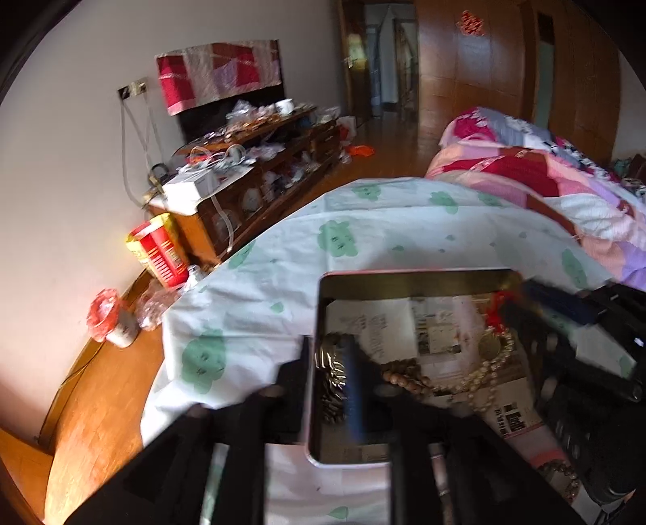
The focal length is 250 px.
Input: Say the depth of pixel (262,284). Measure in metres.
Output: 0.258
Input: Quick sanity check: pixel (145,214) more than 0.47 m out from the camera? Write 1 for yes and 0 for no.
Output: 1
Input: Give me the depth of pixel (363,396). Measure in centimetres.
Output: 7.8
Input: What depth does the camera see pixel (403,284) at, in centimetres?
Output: 21.9
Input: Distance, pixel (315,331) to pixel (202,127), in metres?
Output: 1.381
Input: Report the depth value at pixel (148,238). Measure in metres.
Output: 0.915
